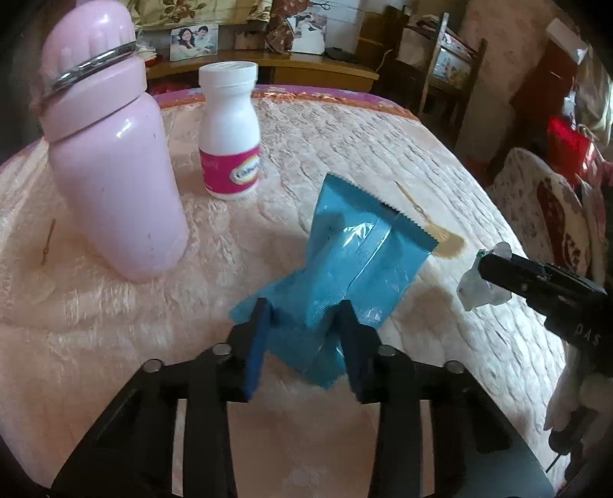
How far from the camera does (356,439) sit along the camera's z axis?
99mm

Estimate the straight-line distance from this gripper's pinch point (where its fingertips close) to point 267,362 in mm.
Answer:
36

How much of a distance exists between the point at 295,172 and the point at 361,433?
22.0 centimetres

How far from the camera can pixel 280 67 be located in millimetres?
864

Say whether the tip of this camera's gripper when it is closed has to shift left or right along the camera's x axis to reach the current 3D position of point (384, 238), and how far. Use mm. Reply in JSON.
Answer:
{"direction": "right", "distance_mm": 45}

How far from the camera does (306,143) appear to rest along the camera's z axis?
25.8cm

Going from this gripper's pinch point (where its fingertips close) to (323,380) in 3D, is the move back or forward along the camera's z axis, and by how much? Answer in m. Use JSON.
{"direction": "back", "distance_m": 0.020}

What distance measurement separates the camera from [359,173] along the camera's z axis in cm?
23.8

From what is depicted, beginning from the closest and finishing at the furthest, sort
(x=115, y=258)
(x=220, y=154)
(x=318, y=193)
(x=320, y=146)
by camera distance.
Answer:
(x=115, y=258)
(x=220, y=154)
(x=318, y=193)
(x=320, y=146)

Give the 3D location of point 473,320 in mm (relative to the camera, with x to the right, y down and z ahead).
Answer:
(142, 59, 154)

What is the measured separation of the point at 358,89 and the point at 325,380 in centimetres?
131.5

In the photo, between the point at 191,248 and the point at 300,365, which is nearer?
the point at 300,365

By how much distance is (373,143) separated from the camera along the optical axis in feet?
0.950

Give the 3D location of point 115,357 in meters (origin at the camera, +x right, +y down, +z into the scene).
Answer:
(-0.117, 0.067, 0.100)

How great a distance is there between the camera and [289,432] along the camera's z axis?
0.098 meters

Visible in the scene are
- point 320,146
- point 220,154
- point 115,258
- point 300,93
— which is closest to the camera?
point 115,258

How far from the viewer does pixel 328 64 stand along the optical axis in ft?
2.938

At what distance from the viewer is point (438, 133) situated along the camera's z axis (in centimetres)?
105.0

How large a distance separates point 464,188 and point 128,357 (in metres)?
0.408

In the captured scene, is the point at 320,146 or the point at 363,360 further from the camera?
the point at 320,146

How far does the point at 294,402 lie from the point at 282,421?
0.52 inches

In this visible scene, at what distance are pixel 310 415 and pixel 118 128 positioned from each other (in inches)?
6.52

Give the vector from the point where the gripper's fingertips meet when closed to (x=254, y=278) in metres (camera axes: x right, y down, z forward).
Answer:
(-0.031, -0.016, 0.020)

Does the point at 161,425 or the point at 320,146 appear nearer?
the point at 161,425

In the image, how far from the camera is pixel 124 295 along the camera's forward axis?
0.124 meters

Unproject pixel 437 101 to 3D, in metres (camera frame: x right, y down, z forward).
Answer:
(0.756, -0.839, 0.981)

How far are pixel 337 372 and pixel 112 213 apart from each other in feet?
0.459
